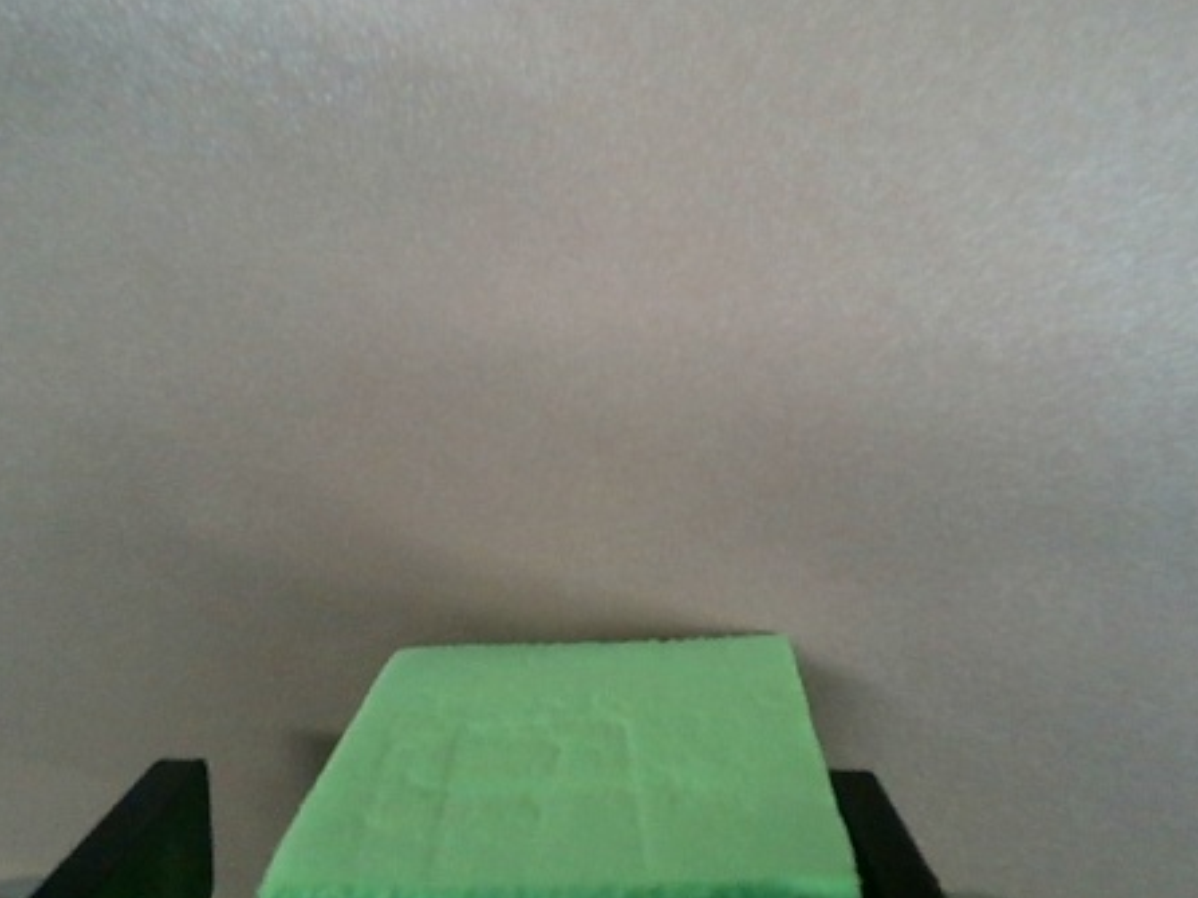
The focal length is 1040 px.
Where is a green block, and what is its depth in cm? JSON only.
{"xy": [558, 853], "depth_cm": 10.6}
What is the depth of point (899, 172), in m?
0.142
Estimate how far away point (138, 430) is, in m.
0.157
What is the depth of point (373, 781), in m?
0.119
